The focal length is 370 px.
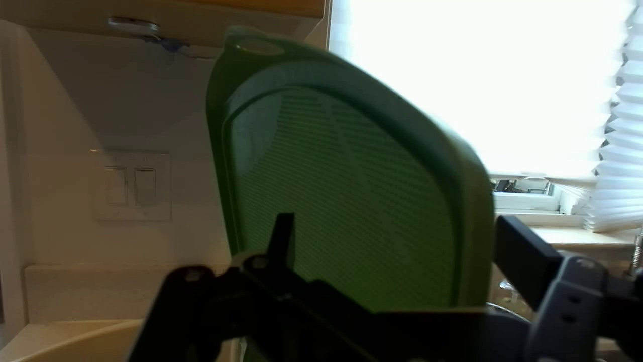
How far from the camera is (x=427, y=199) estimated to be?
0.138 metres

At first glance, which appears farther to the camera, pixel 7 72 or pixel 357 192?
pixel 7 72

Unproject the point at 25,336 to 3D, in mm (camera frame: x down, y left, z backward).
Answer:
(255, 495, -613)

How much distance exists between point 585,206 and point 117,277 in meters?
1.004

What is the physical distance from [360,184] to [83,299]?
69.9 cm

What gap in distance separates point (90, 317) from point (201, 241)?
0.241 m

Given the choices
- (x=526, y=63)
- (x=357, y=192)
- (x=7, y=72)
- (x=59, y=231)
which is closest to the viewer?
(x=357, y=192)

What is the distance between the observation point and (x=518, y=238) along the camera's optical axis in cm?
14.2

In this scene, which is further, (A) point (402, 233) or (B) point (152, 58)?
(B) point (152, 58)

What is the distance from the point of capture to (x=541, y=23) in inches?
29.02

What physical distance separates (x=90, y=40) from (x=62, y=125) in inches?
5.70

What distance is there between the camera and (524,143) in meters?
0.792

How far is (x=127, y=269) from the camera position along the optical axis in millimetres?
666

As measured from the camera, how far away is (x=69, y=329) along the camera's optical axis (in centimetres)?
63.3

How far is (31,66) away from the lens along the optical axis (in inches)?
22.58

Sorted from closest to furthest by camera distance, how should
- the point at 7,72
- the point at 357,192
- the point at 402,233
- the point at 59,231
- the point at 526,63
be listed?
the point at 402,233 < the point at 357,192 < the point at 7,72 < the point at 59,231 < the point at 526,63

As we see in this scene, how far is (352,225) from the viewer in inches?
7.20

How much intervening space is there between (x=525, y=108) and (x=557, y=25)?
0.171m

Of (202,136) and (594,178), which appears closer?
(202,136)

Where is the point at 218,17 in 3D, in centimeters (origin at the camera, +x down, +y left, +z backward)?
(-16.9, 10.9, -37.9)

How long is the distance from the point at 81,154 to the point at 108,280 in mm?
229

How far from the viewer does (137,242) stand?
0.662 metres

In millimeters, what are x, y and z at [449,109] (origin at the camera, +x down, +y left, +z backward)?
(-146, -250, -739)
